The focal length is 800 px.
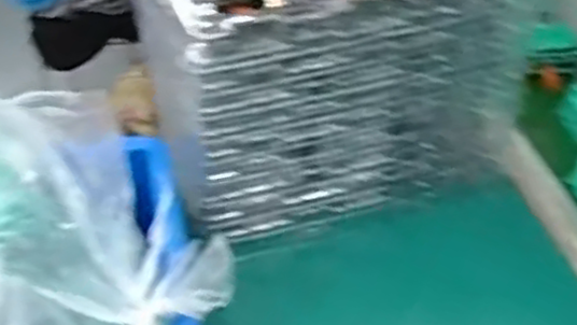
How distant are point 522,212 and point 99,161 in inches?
14.04

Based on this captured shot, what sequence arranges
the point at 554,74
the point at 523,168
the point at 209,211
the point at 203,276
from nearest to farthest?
the point at 203,276
the point at 209,211
the point at 523,168
the point at 554,74

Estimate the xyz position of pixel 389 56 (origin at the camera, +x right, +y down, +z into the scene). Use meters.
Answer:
(0.077, -0.081, 0.605)

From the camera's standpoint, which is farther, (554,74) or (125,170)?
(554,74)

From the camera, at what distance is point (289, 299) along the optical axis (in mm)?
664

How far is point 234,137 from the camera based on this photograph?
0.60 m

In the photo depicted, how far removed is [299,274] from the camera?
665 mm

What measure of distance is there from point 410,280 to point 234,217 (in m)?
0.15

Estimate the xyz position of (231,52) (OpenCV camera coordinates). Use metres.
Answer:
(-0.040, -0.077, 0.558)

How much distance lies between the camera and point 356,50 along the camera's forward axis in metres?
0.59

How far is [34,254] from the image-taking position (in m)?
0.58

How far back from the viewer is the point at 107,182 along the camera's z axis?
61.4cm

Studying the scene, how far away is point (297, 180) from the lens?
64.4 cm

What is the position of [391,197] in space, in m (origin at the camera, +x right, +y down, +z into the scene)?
(0.088, 0.030, 0.685)

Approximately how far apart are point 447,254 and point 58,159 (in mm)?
320

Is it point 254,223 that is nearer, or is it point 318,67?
point 318,67

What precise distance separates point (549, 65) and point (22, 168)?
56.6cm

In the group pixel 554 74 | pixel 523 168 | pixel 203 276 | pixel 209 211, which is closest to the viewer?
pixel 203 276

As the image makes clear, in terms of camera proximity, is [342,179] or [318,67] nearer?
[318,67]

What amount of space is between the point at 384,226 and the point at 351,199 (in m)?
0.04

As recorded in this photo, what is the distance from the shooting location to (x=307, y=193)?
653 millimetres

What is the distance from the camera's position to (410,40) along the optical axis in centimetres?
60.2

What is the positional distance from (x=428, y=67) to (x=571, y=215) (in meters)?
0.19
